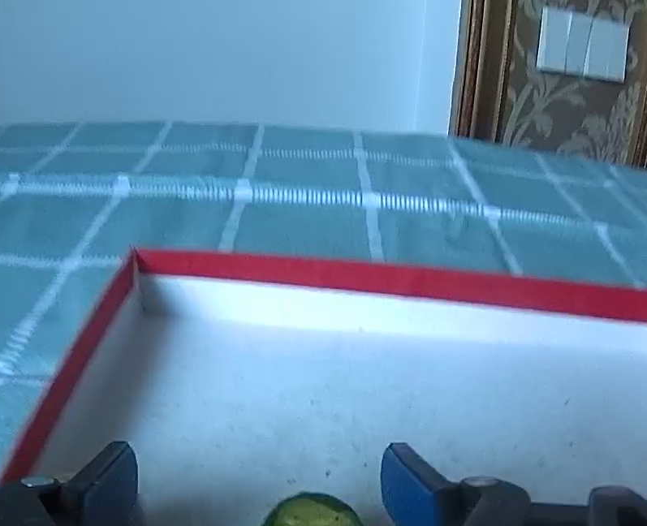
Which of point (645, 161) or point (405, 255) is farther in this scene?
point (645, 161)

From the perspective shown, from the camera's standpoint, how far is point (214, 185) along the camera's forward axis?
0.430 meters

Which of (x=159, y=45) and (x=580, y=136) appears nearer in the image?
(x=159, y=45)

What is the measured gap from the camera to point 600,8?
76.2cm

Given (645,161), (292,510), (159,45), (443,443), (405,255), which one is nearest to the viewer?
(292,510)

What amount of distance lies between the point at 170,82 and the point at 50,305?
1.694ft

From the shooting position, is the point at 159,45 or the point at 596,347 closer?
the point at 596,347

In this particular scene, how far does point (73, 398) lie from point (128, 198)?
0.231 m

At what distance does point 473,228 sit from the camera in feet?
1.339

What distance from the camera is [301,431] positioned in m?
0.224

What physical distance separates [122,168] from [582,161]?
442 millimetres

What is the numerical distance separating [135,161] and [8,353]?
251mm

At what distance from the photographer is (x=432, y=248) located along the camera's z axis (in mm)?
376

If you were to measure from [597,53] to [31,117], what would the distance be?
78.9 centimetres

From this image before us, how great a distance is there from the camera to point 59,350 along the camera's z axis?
25.7 centimetres

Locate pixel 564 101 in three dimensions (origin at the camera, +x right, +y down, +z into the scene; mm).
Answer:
(354, -238, 815)

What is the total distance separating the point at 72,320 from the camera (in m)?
0.280

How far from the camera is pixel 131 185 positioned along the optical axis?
0.422 meters

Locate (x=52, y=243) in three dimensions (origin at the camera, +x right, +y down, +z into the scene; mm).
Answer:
(-165, -14, 346)

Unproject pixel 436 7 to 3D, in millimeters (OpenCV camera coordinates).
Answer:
(156, -341, 752)

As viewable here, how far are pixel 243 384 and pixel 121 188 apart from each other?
233 mm

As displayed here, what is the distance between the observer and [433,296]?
279 mm

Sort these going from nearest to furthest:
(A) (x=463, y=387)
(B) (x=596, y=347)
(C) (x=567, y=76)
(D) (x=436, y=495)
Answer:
(D) (x=436, y=495), (A) (x=463, y=387), (B) (x=596, y=347), (C) (x=567, y=76)
